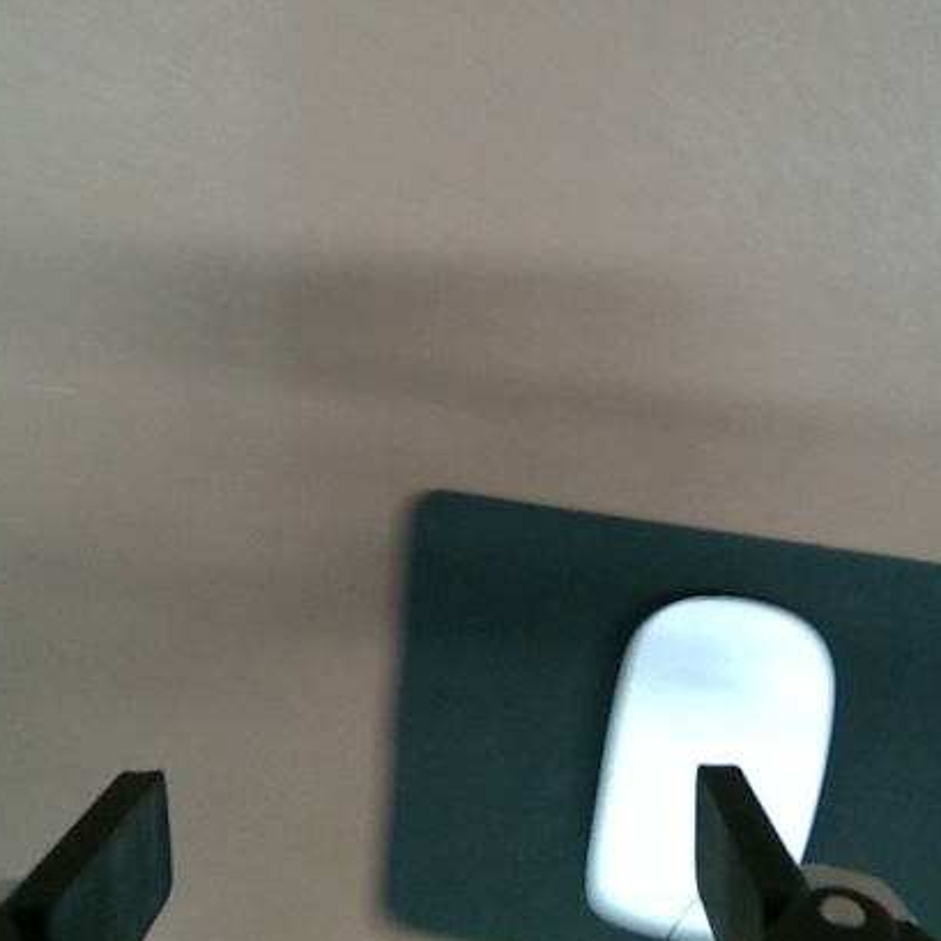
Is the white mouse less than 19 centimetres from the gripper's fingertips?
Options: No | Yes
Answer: Yes
